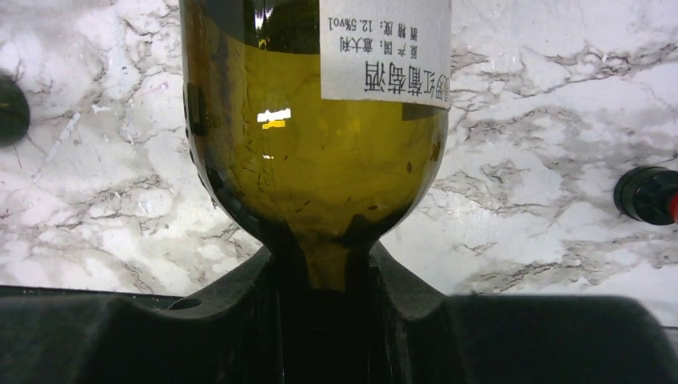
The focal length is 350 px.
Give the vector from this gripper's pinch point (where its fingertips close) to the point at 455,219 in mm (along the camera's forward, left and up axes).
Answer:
(131, -98, -2)

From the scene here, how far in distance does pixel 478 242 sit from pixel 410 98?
224 mm

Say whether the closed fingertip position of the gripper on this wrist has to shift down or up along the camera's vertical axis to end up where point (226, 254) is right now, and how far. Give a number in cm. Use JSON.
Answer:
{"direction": "down", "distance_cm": 3.5}

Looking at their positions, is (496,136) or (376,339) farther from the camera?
(496,136)

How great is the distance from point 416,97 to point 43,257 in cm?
41.3

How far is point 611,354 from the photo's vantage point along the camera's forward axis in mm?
31

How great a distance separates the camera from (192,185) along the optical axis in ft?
0.995

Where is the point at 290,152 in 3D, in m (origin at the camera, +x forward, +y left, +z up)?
(0.086, 0.012, 0.010)

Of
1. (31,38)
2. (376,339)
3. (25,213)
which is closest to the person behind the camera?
(376,339)

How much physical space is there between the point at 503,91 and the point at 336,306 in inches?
8.72

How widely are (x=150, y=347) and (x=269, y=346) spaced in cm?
6.2

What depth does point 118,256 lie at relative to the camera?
329mm

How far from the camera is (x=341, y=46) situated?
78 millimetres

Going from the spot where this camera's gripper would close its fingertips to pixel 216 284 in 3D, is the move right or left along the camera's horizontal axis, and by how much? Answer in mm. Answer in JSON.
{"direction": "left", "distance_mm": 27}

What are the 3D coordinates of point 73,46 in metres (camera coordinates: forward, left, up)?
(0.290, 0.226, 0.125)

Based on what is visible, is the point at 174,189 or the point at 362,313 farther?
the point at 174,189

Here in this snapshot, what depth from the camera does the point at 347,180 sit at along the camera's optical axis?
0.289 ft

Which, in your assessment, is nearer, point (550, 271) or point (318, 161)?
point (318, 161)

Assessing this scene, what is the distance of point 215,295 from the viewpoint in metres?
0.080

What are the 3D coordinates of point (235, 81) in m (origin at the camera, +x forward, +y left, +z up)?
(0.083, 0.025, 0.027)

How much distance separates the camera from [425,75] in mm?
89

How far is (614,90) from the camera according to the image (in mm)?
245

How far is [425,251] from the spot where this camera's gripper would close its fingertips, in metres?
0.162

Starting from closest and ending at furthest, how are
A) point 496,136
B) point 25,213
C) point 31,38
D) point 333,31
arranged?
point 333,31 < point 496,136 < point 31,38 < point 25,213

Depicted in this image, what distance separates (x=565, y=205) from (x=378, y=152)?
24.3 cm

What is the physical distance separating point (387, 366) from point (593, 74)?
0.268m

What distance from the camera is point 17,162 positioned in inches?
12.63
